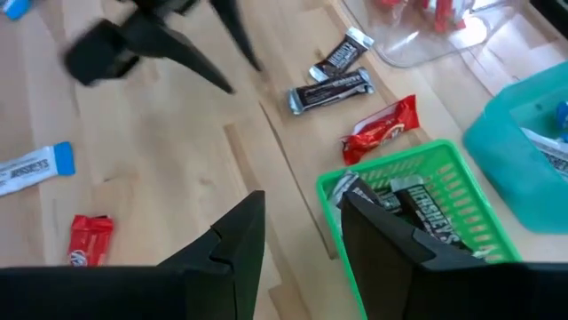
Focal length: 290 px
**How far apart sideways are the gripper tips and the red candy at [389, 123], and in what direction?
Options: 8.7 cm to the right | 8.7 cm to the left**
8.7 cm to the right

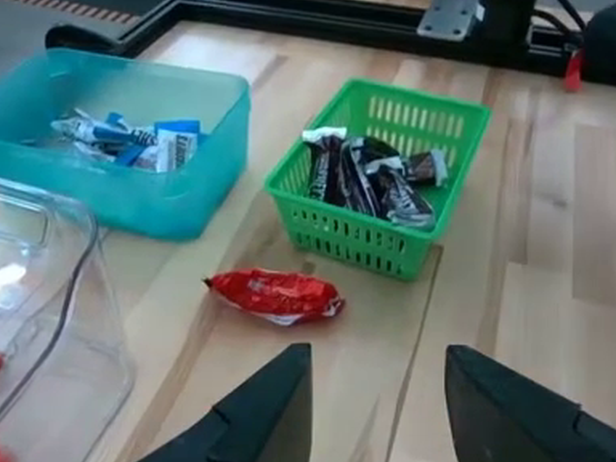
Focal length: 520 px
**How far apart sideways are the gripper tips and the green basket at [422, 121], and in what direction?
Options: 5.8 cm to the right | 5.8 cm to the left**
5.8 cm to the right

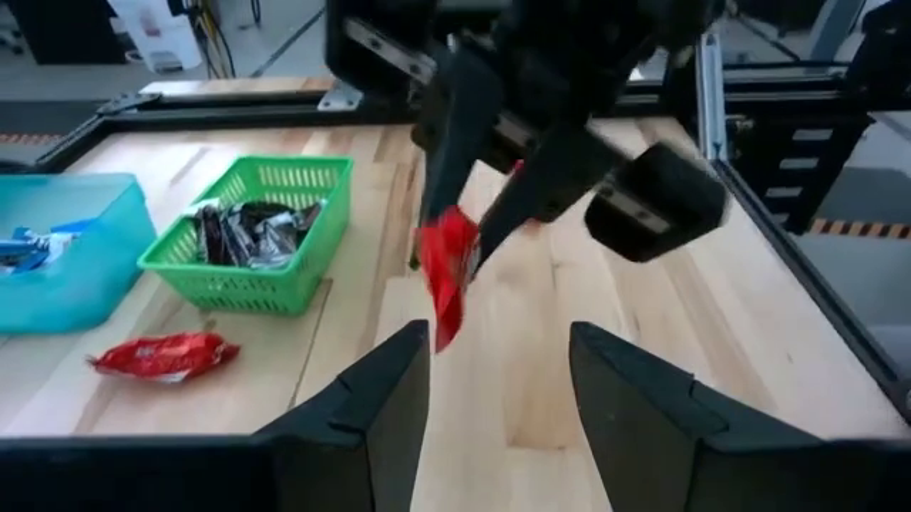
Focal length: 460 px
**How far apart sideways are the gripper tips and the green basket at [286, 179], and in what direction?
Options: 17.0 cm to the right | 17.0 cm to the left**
17.0 cm to the left

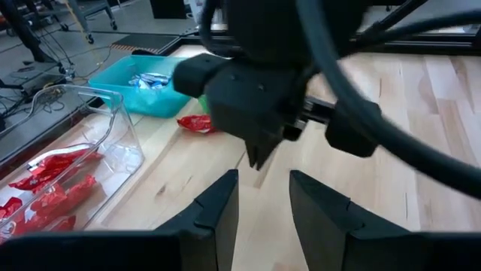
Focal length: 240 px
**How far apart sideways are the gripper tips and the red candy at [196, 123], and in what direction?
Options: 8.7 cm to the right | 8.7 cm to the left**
8.7 cm to the left

